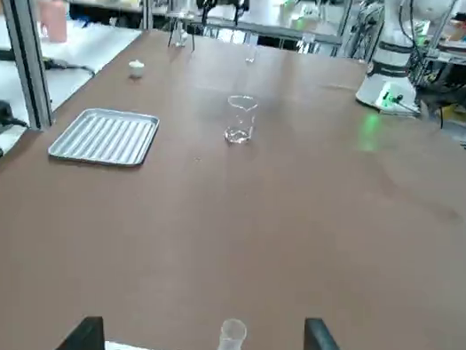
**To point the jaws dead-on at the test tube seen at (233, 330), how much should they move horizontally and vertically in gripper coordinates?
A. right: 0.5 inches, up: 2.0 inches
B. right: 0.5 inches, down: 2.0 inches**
B

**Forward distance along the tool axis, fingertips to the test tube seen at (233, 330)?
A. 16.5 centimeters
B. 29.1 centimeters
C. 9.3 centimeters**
C

